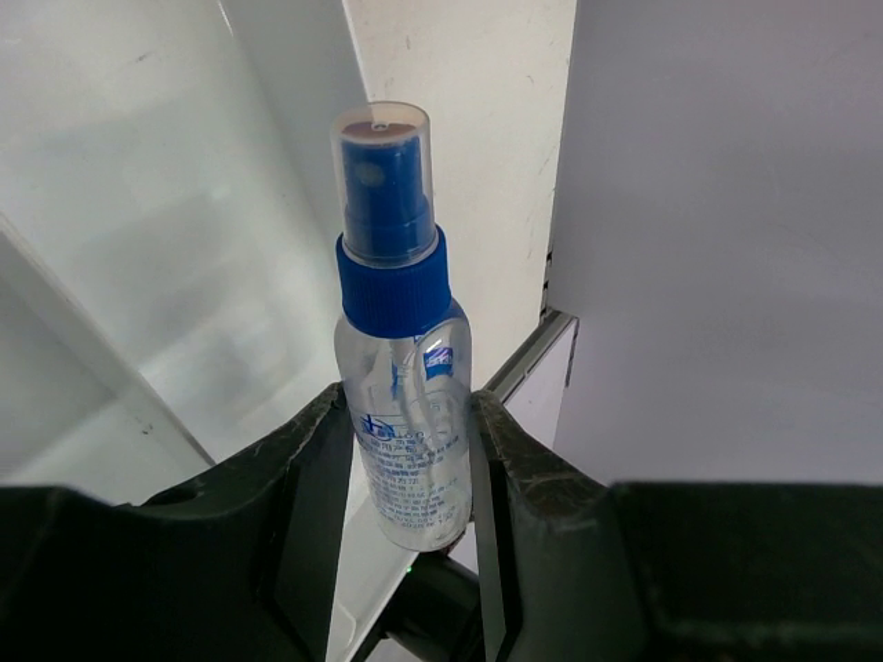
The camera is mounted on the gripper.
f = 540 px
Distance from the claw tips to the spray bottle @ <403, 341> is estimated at 4 cm.
